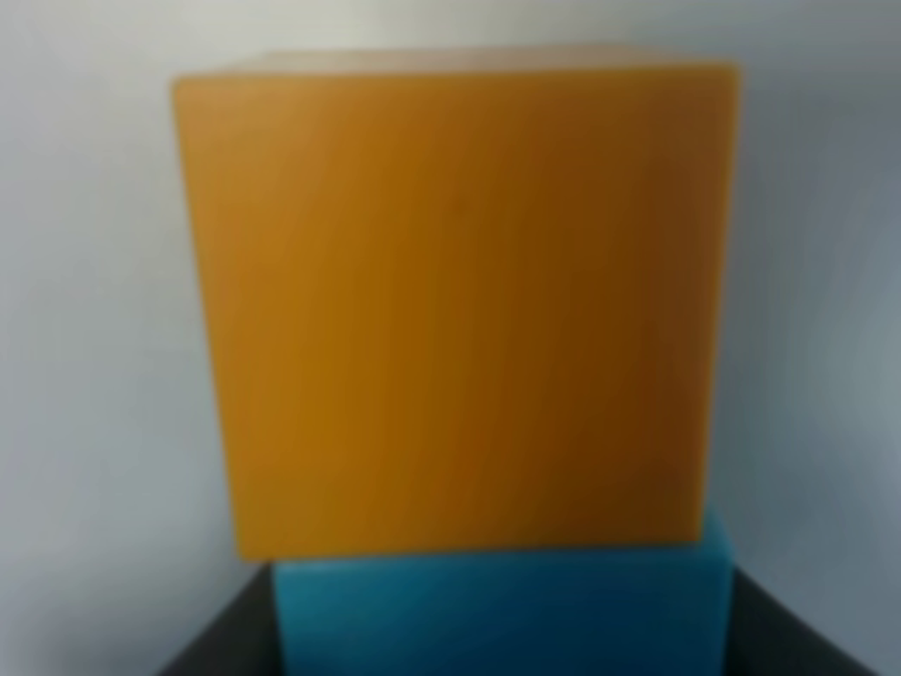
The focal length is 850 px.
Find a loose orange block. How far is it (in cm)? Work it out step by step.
Pixel: (452, 311)
Edge pixels: (206, 312), (719, 290)
Size in the image = √((719 − 206)² + (312 − 290)²) = 513 px
Real size ≈ 4.4 cm
Depth = focal length × real size ÷ size in the image = 850 × 4.4 ÷ 513 = 7.3 cm
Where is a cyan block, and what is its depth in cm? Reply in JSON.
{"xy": [500, 613], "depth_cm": 8.5}
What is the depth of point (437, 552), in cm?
8.2
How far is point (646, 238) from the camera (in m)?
0.071
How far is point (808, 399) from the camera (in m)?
0.114
